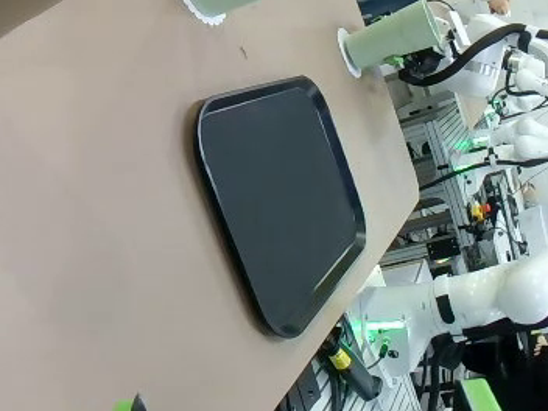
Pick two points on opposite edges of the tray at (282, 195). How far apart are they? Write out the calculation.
Physical span ≈ 26.3 cm
Opposite edges: (245, 89), (322, 307)
Span in pixels = √((322 − 245)² + (307 − 89)²) = 231 px
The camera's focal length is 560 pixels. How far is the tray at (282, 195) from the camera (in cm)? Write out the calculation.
Distance = focal length × physical span / span in pixels = 560 × 26.3 / 231 = 63.8 cm
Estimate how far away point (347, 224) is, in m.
0.799
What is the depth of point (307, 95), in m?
0.780
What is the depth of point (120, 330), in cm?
39.1
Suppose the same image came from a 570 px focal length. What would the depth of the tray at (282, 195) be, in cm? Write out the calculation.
Distance = focal length × physical span / span in pixels = 570 × 26.3 / 231 = 64.9 cm
